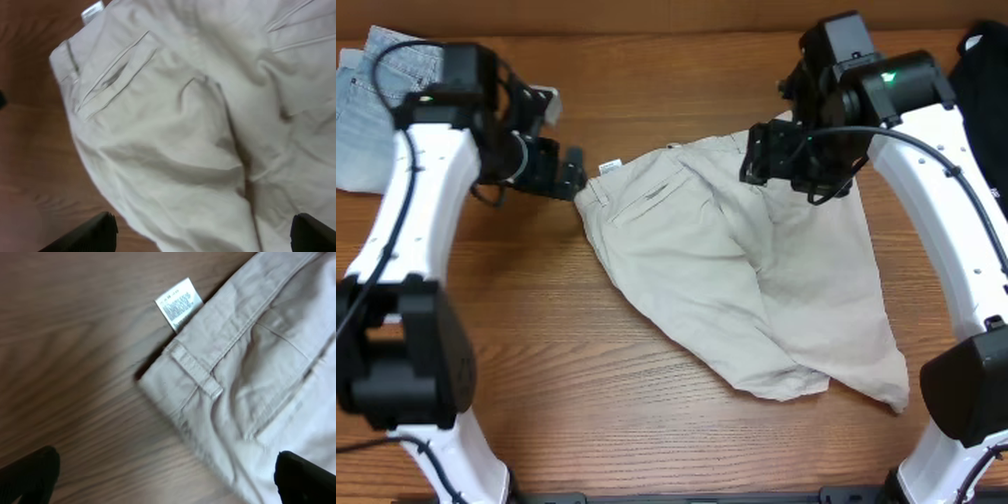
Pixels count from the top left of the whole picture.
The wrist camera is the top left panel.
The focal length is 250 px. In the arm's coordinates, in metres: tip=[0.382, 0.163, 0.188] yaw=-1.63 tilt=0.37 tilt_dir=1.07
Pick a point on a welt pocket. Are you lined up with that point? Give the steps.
Welt pocket: pixel (110, 76)
Where the gripper would land: (262, 122)
Gap right in the image ≈ -0.202 m
Gap up in the image ≈ 0.046 m
Image right, in the arm's axes = (cos(yaw), sin(yaw)) = (cos(-1.63), sin(-1.63)) = (-0.059, -0.998)
Image up, in the arm's axes = (-sin(yaw), cos(yaw)) = (0.998, -0.059)
Move = gap right × image right + gap up × image up = -0.202 × (-0.059, -0.998) + 0.046 × (0.998, -0.059) = (0.058, 0.199) m
Target = tip + move = (0.382, 0.163) + (0.058, 0.199) = (0.440, 0.362) m
Length of the move = √(0.058² + 0.199²) = 0.207 m
Lined up (within 0.02 m)? 0.207 ≥ 0.02, so no
